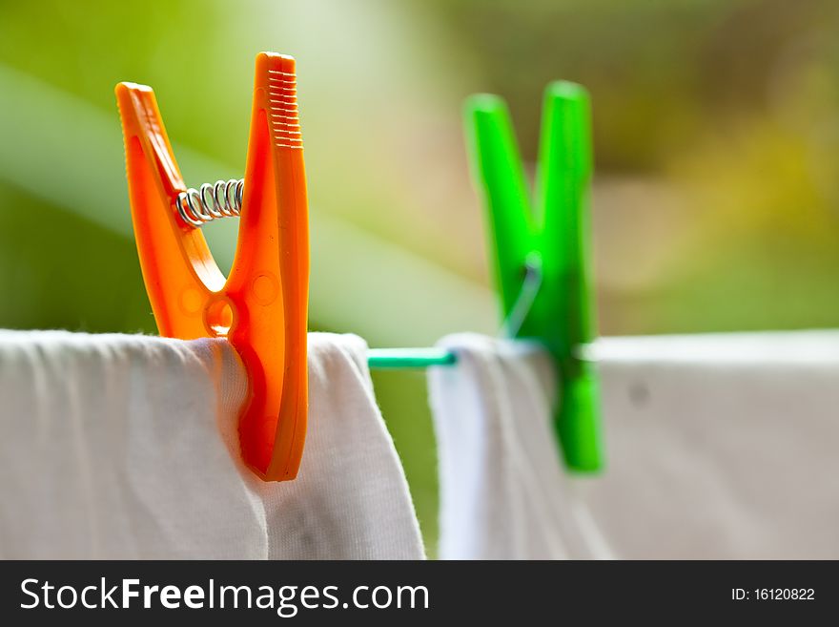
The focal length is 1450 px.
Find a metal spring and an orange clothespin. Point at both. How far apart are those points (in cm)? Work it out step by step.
Metal spring: pixel (211, 201), depth ≈ 25.5 cm
Orange clothespin: pixel (256, 259), depth ≈ 25.1 cm
Gap in the image plane ≈ 1.3 cm
Depth gap = 25.5 − 25.1 = 0.4 cm
Distance = √(gap in the image plane² + depth gap²) = √(1.3² + 0.4²) = 1.4 cm
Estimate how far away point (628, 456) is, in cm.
36.7
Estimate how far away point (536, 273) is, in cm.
33.4
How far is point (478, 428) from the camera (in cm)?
31.7
